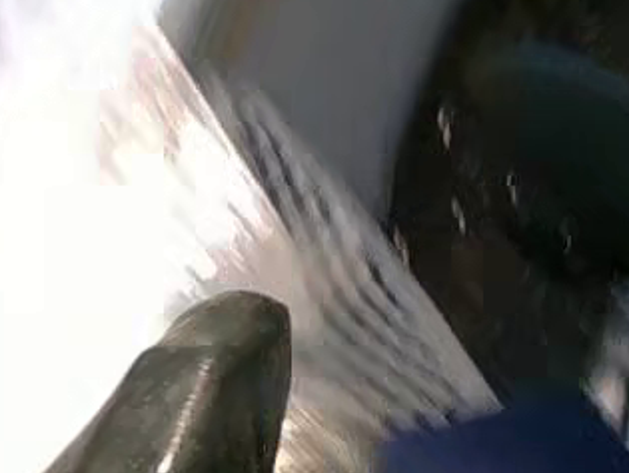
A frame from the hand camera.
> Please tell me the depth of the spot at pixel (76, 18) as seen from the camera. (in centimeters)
Looks like 19.0 cm.
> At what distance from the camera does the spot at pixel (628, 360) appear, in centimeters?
Roughly 55.5 cm.
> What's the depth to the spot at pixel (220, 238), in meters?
Approximately 0.161 m.
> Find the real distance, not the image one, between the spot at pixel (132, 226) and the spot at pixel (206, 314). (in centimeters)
That's roughly 8.3 cm.
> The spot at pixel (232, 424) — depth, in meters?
Depth: 0.073 m.
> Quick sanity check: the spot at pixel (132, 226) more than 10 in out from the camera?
no
